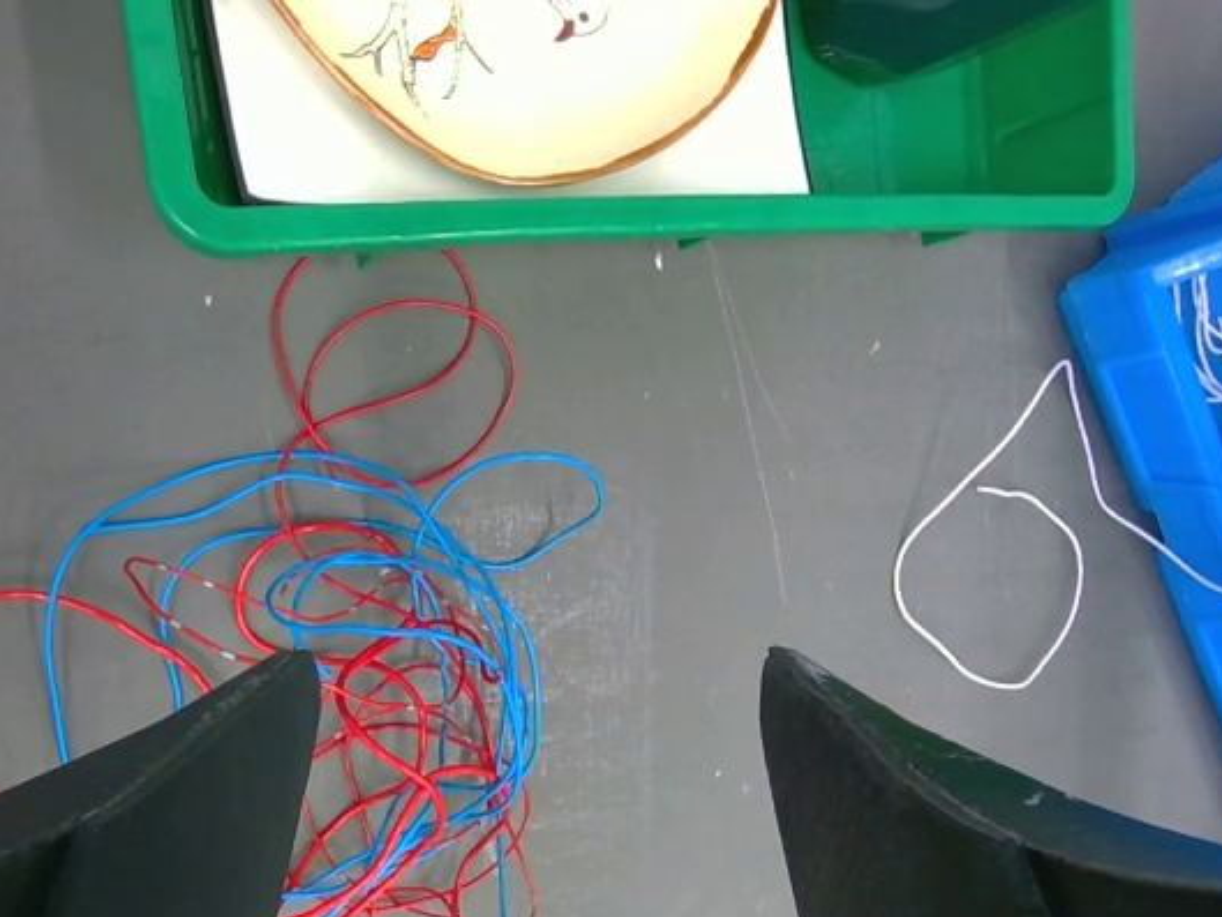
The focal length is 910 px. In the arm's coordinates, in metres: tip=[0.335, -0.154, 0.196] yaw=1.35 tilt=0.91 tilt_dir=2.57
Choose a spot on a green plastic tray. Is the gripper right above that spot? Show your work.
Green plastic tray: pixel (1010, 137)
Where the gripper would land: (329, 596)
Error right in the picture ≈ 0.293 m
Error up in the picture ≈ 0.194 m
Picture right, in the arm's axes = (cos(yaw), sin(yaw)) = (cos(1.35), sin(1.35)) = (0.219, 0.976)
Picture up, in the arm's axes = (-sin(yaw), cos(yaw)) = (-0.976, 0.219)
Move = error right × picture right + error up × picture up = 0.293 × (0.219, 0.976) + 0.194 × (-0.976, 0.219) = (-0.125, 0.328) m
Target = tip + move = (0.335, -0.154) + (-0.125, 0.328) = (0.210, 0.174) m
Distance to move = √((-0.125)² + 0.328²) = 0.351 m
Lined up (within 0.02 m)? 0.351 ≥ 0.02, so no
